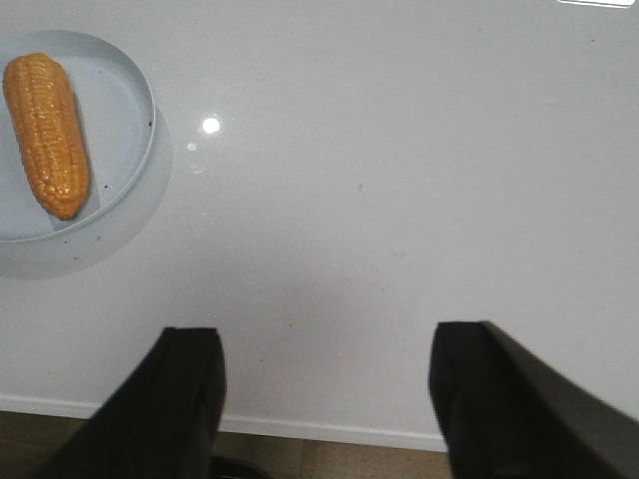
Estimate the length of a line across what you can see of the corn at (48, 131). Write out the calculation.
Physical size: about 12.8 cm
Opposite edges: (28, 55), (72, 218)
Size in pixels = sqrt((72 - 28)^2 + (218 - 55)^2) = 169 px
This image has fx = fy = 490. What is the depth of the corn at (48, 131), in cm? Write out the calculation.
Depth = focal length * physical size / size in pixels = 490 * 12.8 / 169 = 37.1 cm
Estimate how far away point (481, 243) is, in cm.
36.9
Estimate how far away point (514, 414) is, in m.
0.085
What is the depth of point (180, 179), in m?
0.384
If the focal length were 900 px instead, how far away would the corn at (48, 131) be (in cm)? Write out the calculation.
Depth = focal length * physical size / size in pixels = 900 * 12.8 / 169 = 68.2 cm
